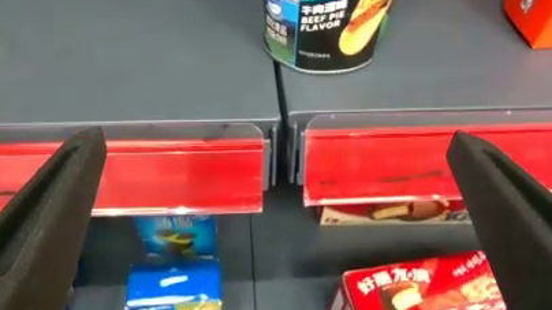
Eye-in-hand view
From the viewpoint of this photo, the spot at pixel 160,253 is 22.1 inches away.
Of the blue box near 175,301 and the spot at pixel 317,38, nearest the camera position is the spot at pixel 317,38.
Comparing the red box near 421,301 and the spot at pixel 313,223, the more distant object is the spot at pixel 313,223.
